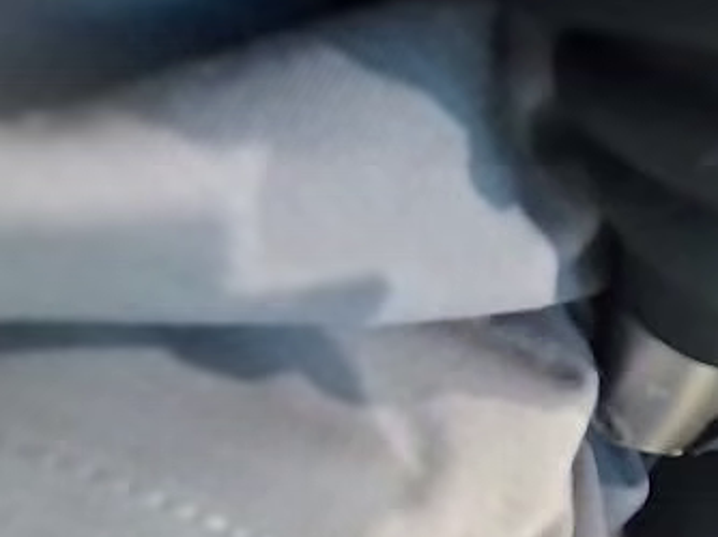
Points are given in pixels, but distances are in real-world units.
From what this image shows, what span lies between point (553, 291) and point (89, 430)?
0.05m

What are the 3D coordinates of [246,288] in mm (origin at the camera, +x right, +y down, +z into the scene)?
(-11, 2, 67)

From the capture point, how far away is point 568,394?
77 millimetres

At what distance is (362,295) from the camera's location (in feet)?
0.23

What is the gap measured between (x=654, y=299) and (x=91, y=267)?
56 millimetres

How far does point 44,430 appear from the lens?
0.240ft

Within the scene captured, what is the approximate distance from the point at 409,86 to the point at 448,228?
0.01 meters

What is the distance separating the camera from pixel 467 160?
0.07 metres

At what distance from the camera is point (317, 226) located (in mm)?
67

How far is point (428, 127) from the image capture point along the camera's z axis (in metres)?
0.07

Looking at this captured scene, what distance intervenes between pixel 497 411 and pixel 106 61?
2.12 inches

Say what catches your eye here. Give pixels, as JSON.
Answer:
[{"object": "blue cloth", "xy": [147, 396]}]

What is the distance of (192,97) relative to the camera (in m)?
0.06

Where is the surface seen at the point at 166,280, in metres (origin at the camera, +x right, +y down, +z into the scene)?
(-0.018, 0.001, 0.066)

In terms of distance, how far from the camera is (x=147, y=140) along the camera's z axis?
6.3 cm
